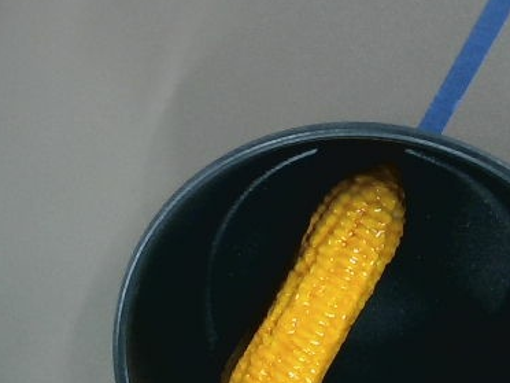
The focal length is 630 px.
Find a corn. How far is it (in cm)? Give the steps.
Pixel: (355, 228)
Edges: (282, 285), (353, 322)
Size in the image = √((353 - 282)² + (322 - 285)²) = 80 px
Actual size ≈ 3.1 cm
Distance = focal length × actual size / size in the image = 630 × 3.1 / 80 = 24.4 cm
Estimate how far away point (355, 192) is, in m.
0.255
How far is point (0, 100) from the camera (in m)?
0.340
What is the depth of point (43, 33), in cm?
32.8
